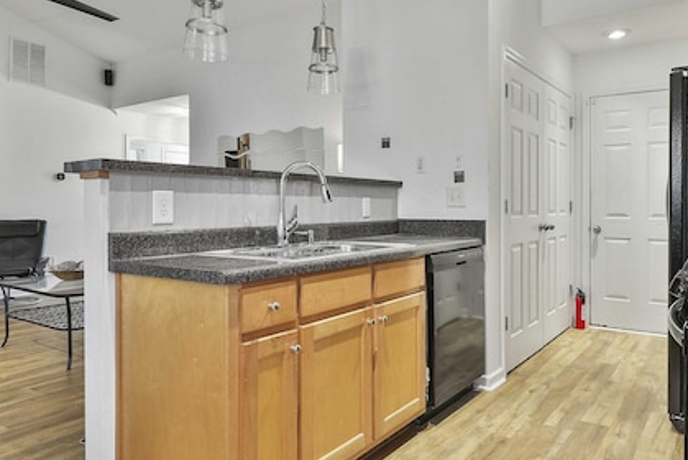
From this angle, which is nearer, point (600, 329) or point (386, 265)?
point (386, 265)

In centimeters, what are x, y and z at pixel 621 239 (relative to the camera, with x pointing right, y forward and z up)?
(232, 422, -8)

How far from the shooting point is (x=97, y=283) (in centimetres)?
193

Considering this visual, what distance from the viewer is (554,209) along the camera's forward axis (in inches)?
157

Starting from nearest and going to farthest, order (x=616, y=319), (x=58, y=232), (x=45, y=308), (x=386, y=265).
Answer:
(x=386, y=265)
(x=616, y=319)
(x=45, y=308)
(x=58, y=232)

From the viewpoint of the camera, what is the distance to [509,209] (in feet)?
10.6

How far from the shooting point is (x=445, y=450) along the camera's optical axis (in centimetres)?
231

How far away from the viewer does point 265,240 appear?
243 cm

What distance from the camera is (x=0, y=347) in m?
4.23

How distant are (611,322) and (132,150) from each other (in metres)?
6.35

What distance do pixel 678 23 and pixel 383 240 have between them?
108 inches

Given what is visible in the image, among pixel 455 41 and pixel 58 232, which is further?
pixel 58 232

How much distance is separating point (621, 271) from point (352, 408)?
317 centimetres

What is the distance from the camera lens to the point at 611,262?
429cm

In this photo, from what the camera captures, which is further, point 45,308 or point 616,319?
point 45,308

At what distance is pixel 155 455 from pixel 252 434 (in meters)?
0.40

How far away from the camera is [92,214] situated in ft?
6.25

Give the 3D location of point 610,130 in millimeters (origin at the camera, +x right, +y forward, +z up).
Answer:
(2239, 4226, 835)

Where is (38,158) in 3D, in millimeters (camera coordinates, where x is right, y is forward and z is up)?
(-3444, 6539, 830)

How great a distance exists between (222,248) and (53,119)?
549 centimetres

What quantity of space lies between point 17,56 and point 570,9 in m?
5.90

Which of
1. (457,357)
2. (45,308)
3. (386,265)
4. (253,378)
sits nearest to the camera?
(253,378)

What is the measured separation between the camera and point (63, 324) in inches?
164
